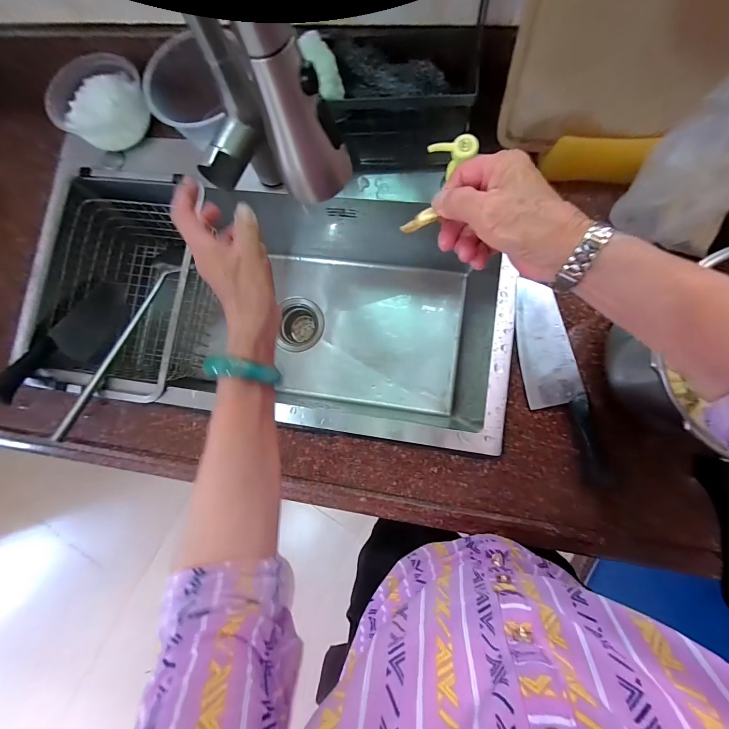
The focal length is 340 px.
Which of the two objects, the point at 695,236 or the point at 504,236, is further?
the point at 695,236

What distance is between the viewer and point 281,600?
0.262m

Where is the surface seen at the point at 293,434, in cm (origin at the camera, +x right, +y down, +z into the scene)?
(-9.6, 9.4, 46.0)

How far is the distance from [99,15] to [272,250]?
1.231 feet

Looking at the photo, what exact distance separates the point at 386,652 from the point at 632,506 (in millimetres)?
366

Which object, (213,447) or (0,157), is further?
(0,157)

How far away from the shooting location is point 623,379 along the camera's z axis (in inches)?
14.78

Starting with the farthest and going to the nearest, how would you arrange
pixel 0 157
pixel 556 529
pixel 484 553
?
1. pixel 0 157
2. pixel 556 529
3. pixel 484 553

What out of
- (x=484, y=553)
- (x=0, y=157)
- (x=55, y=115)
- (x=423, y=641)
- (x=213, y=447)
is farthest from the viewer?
(x=0, y=157)

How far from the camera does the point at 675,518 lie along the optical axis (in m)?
0.396

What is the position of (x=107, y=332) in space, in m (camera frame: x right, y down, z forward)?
(-0.469, -0.059, 0.619)

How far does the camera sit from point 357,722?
0.551ft

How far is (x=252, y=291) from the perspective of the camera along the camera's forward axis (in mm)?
269

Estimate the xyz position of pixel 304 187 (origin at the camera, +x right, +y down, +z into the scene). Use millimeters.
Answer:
(-43, -126, 242)

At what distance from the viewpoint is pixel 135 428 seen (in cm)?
49.5

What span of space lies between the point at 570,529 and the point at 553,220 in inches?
14.42

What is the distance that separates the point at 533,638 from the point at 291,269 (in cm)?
64.2

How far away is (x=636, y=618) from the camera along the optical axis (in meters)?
0.236

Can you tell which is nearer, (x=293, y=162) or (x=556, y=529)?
(x=293, y=162)

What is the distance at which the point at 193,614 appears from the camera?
219 mm

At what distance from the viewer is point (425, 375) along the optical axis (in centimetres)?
64.4

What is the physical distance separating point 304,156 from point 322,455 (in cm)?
34.6

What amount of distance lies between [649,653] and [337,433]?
1.101ft
